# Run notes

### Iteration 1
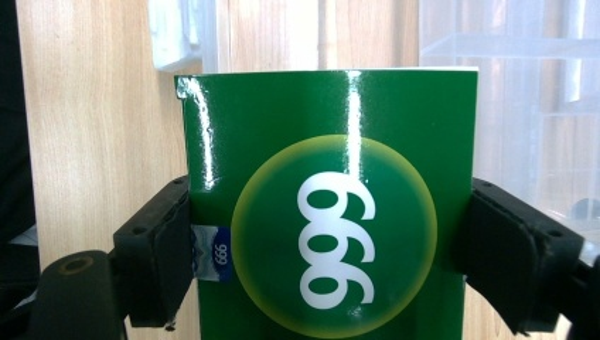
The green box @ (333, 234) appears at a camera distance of 8.0 cm.
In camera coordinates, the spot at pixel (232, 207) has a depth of 8.1 cm.

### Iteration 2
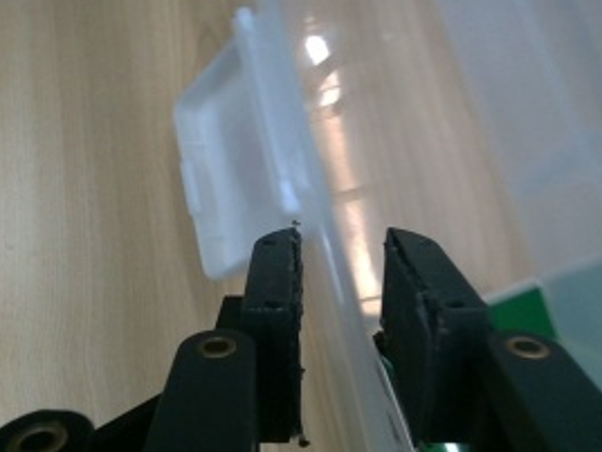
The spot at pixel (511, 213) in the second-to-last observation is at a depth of 7.1 cm.
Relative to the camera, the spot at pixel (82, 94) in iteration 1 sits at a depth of 24.1 cm.
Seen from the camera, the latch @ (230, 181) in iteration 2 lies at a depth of 16.4 cm.
